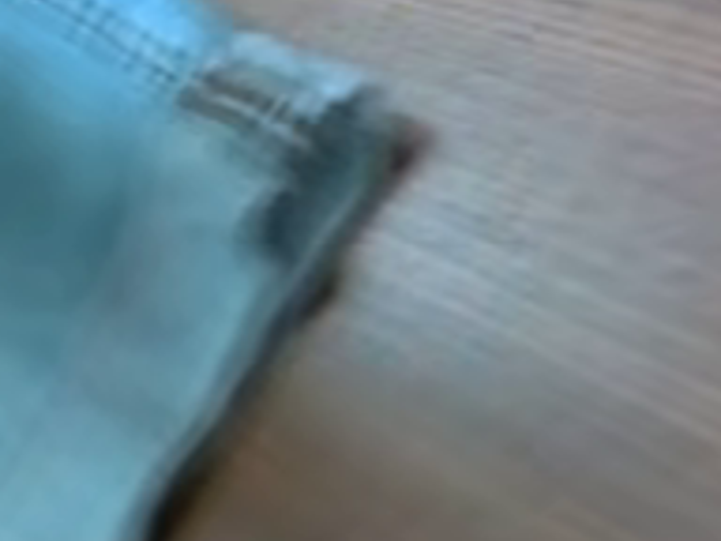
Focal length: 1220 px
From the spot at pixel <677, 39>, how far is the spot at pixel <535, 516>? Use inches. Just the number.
2.7
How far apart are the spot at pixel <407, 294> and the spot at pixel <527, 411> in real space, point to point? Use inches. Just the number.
1.0
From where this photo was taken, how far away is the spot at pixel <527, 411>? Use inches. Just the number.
6.7
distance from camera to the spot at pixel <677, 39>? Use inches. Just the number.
7.2
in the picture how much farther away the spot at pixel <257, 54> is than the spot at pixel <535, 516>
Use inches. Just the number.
2.0
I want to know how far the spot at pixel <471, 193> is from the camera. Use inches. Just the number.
7.4
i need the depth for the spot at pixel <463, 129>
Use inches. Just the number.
7.6
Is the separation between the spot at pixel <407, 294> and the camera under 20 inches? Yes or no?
Yes
